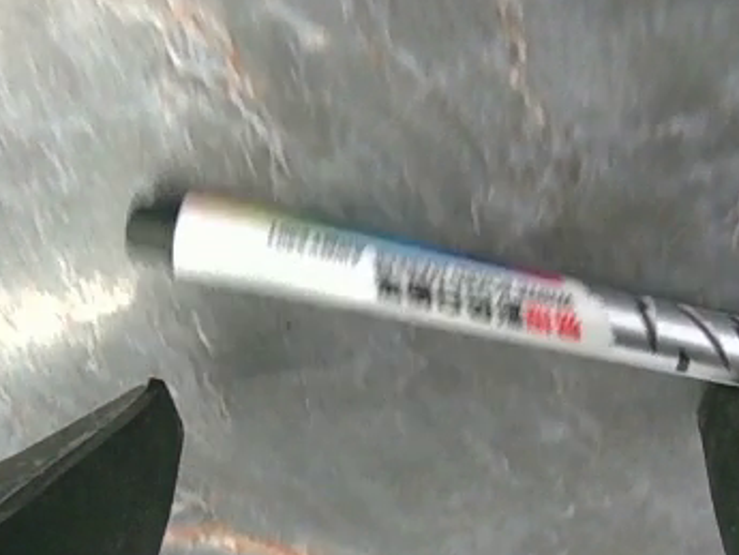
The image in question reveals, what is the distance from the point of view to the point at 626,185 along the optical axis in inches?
4.99

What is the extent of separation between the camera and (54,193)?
0.477 ft

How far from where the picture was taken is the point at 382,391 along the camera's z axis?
0.159 meters

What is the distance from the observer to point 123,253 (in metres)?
0.151

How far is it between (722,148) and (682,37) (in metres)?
0.017

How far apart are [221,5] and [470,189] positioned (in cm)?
4.1

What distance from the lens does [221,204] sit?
0.141 m

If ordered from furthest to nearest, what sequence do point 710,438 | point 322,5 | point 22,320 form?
point 22,320 → point 710,438 → point 322,5

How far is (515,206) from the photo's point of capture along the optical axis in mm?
132

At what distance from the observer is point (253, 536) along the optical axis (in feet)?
0.626

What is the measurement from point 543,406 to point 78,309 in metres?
0.080

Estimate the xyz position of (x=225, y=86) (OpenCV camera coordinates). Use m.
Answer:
(-0.019, -0.026, 0.129)

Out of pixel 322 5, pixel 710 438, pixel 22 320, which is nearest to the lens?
pixel 322 5

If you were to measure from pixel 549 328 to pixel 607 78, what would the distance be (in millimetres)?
39

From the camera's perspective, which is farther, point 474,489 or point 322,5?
point 474,489

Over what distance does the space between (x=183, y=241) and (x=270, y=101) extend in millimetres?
27

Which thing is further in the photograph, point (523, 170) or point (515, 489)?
point (515, 489)

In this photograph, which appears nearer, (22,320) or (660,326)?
(660,326)

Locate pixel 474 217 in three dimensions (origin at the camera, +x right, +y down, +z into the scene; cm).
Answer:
(1.6, -0.9, 13.5)

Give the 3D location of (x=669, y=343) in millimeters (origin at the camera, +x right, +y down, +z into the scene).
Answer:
(45, 10, 135)

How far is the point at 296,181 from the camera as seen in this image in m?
0.136

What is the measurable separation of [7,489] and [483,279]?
71 millimetres

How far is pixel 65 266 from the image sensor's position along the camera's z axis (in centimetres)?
15.5
